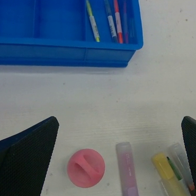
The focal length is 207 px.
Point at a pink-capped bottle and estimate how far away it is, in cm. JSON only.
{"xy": [86, 167], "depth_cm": 21.7}
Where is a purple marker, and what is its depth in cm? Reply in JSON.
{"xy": [129, 179], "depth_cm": 33.9}
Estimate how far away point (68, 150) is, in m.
0.34
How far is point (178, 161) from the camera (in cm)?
37.5
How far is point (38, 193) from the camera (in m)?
0.12
